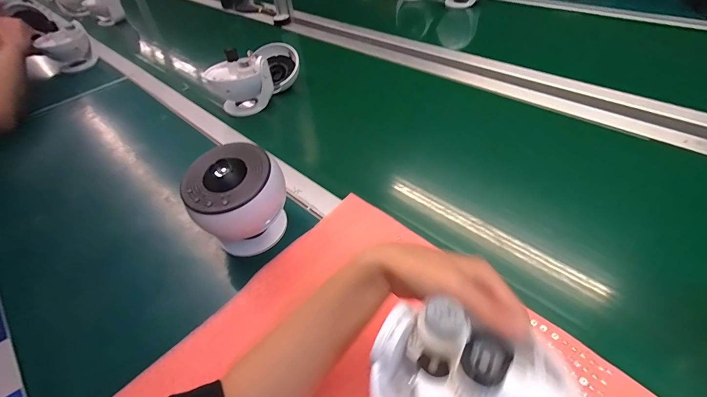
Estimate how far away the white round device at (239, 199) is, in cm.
41.4
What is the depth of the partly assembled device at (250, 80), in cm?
69.1
